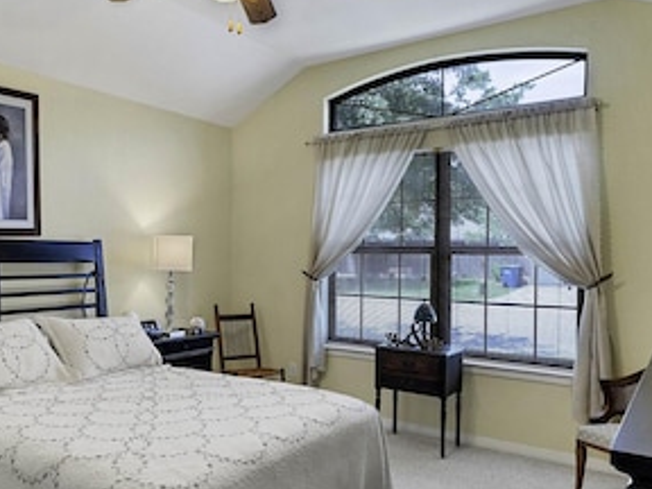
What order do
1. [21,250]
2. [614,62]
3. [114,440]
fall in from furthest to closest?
[614,62] > [21,250] > [114,440]

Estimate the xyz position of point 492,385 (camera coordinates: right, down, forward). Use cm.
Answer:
(110, 99, 455)

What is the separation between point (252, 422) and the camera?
8.26 ft

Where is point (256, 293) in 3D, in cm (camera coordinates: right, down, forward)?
(-65, 44, 547)

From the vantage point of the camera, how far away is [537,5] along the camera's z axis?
14.0 feet

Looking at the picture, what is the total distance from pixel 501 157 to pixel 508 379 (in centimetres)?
151

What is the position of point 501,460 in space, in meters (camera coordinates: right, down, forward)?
(1.10, 1.42, 4.28)

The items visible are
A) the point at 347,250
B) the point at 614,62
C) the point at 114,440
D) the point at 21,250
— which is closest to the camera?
the point at 114,440

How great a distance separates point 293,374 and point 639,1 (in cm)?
348

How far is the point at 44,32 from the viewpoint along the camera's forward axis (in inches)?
140

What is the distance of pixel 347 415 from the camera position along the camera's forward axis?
281 centimetres

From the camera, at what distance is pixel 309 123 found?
5.24m

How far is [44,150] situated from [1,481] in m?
2.49

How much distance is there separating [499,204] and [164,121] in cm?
258

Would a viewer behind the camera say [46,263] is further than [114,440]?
Yes

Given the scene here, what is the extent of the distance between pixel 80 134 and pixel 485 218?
9.69ft

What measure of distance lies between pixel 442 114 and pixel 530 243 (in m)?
1.16

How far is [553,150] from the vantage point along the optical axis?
434 centimetres

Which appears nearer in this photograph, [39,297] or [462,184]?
[39,297]

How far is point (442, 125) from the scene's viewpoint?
467cm

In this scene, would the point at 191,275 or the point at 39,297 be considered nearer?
the point at 39,297

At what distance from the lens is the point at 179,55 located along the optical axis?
434 centimetres

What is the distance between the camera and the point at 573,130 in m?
4.29
